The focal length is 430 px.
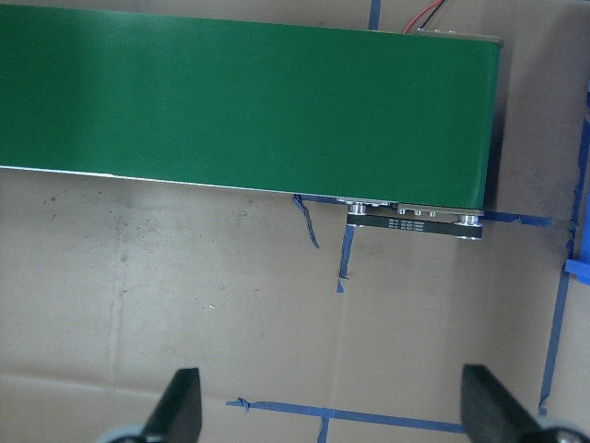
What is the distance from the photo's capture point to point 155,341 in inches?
18.99

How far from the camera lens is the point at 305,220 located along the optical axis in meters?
0.468

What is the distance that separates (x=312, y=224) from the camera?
18.44 inches

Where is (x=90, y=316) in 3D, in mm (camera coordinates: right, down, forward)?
(-232, 106, 483)

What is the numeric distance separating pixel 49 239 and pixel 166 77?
23.4 cm

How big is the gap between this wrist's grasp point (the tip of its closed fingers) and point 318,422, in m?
0.363

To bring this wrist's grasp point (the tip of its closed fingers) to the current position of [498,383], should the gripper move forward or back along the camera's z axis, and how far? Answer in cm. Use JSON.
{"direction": "back", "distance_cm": 3.1}

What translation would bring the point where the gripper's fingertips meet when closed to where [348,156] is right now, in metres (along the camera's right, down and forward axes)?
(0.036, -0.117, 0.232)

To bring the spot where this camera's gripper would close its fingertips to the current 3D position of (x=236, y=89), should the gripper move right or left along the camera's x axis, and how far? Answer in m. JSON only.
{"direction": "left", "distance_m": 0.067}

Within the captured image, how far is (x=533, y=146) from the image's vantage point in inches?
17.92

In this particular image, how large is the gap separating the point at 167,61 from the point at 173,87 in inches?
0.94

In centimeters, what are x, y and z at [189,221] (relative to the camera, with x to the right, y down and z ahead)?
(-11.8, 0.0, 47.2)

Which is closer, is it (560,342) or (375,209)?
(375,209)

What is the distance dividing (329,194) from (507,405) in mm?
289

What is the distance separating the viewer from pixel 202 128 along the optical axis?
39.5 centimetres

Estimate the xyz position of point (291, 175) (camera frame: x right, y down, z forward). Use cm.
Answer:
(-0.5, -4.2, 39.5)

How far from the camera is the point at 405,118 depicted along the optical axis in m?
0.388

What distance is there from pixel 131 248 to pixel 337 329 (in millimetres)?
246

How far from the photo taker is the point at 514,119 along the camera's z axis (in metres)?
0.454

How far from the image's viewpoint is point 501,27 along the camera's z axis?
17.65 inches

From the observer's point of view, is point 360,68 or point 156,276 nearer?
point 360,68

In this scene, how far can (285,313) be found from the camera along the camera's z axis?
0.476 meters

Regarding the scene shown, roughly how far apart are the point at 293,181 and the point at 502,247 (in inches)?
9.64

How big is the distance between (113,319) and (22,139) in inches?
8.29
